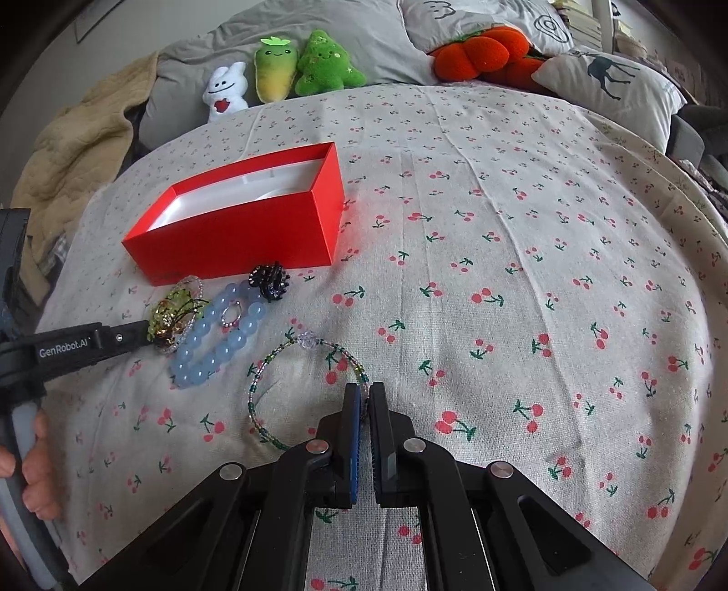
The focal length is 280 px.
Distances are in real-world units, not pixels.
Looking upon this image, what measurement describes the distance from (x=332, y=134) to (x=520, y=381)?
36.4 centimetres

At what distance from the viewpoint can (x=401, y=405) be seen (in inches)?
4.68

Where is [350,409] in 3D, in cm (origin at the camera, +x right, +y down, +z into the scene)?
(-0.5, 3.3, 9.8)

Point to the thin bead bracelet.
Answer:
(272, 363)

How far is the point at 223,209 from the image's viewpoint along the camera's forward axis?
14.6cm

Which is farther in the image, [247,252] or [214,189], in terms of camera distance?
[214,189]

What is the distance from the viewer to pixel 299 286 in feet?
0.575

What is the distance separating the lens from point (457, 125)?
31.7cm

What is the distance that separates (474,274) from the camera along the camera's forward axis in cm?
16.0

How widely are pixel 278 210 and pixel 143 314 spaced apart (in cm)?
15.3

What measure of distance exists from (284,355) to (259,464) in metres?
0.061

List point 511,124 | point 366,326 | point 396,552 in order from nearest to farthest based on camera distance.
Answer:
point 396,552, point 366,326, point 511,124

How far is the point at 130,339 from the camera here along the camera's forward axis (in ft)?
0.473

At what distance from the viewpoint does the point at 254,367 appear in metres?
0.145

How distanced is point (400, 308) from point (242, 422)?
0.335 ft

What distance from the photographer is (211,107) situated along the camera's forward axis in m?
0.462

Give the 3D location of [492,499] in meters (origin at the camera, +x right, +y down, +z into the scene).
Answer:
(0.033, 0.047, 0.057)

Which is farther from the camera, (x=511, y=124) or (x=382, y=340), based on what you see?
(x=511, y=124)
